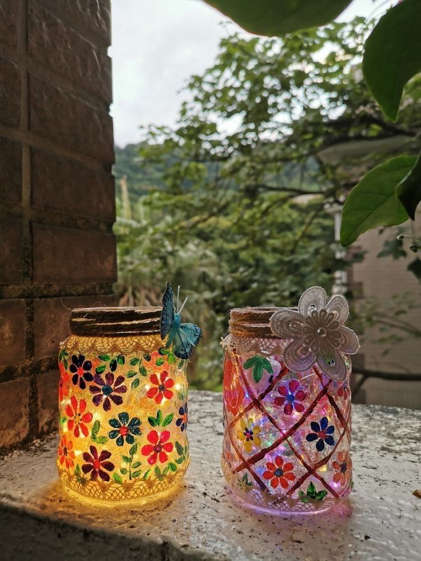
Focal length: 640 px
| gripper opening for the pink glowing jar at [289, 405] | 3.0 in |
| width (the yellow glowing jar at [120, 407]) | 3.0 in |
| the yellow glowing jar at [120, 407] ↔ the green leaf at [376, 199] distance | 7.6 in |
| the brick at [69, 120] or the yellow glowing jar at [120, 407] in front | The yellow glowing jar |
